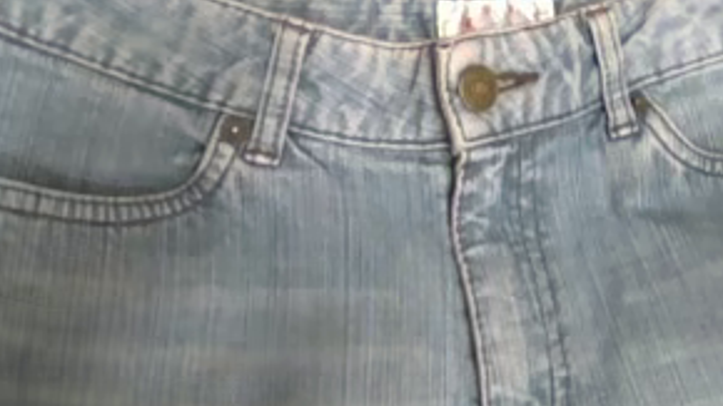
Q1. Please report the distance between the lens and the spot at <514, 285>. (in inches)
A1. approximately 12.5 inches

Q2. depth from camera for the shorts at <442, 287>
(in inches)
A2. approximately 12.2 inches

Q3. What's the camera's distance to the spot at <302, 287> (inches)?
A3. approximately 11.9 inches

